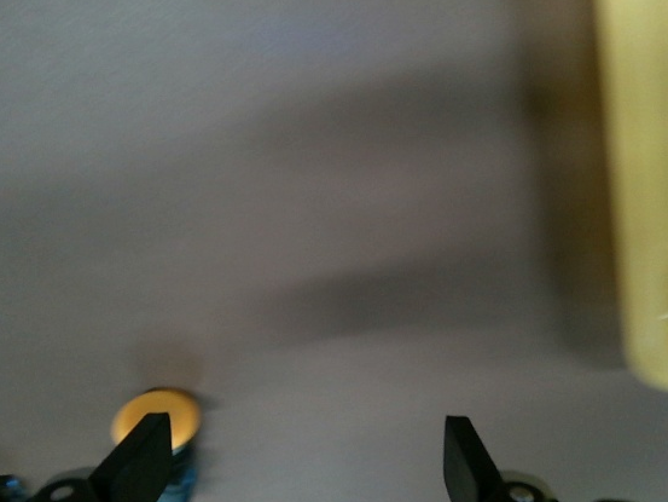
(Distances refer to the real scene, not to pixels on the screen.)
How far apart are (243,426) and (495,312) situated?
0.150m

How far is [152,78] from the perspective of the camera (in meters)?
0.188

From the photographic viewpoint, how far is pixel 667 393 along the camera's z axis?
246 millimetres

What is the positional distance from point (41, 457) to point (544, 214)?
30.5 centimetres

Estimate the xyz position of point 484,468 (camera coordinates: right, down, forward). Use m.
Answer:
(0.038, 0.055, 0.115)

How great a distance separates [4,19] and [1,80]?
23 mm

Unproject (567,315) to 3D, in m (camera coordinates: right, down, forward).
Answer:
(0.115, 0.032, 0.227)

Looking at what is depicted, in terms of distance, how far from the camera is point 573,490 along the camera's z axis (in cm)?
27.6

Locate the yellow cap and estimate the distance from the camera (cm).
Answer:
[181,407], 24.8 cm

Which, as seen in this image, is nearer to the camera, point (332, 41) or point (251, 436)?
point (332, 41)

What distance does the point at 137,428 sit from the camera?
13.6cm

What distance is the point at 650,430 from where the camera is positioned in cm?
25.6

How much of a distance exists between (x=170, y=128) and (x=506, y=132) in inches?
5.50

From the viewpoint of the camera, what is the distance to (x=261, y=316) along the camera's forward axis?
0.232m

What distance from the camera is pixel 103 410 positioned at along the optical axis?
257mm

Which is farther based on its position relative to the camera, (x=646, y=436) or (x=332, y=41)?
(x=646, y=436)

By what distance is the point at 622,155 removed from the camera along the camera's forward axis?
6.71 inches
